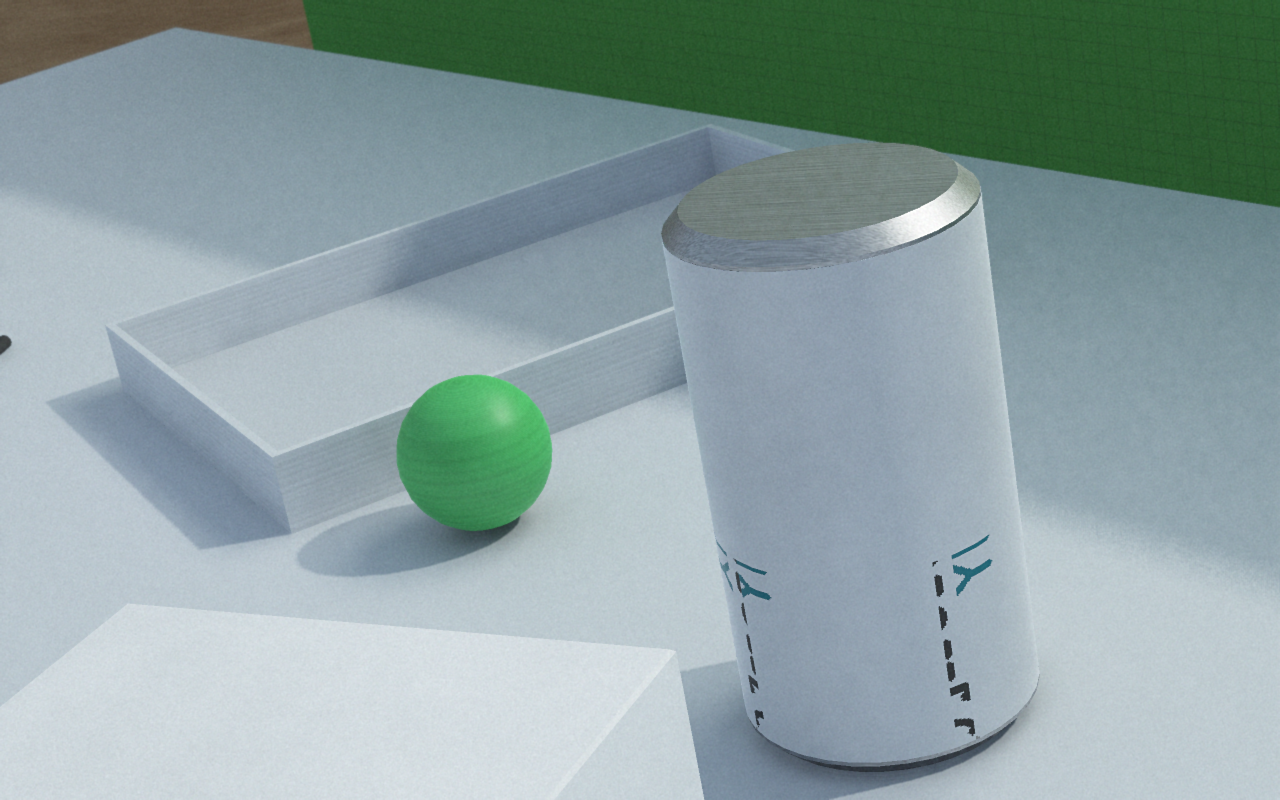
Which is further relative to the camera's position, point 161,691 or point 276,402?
point 276,402

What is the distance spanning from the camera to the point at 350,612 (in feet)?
2.01

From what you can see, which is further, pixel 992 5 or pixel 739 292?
pixel 992 5

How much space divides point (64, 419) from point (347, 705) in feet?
1.31

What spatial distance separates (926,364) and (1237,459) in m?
0.17

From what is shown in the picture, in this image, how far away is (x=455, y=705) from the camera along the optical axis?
40.4cm

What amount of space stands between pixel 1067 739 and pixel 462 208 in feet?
1.31

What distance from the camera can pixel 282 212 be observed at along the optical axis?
3.148ft

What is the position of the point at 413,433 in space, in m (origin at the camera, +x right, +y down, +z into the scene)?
(-0.061, 0.009, 0.626)

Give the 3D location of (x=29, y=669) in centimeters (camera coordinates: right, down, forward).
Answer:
(-16.1, 7.1, 61.4)

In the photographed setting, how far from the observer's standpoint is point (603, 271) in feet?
2.67

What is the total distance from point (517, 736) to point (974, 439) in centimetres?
13.1

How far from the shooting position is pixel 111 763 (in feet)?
1.33

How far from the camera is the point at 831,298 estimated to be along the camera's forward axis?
452mm

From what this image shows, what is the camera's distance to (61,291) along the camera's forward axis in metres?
0.91

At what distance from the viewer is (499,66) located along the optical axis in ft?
4.14

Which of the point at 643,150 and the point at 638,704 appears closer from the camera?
the point at 638,704
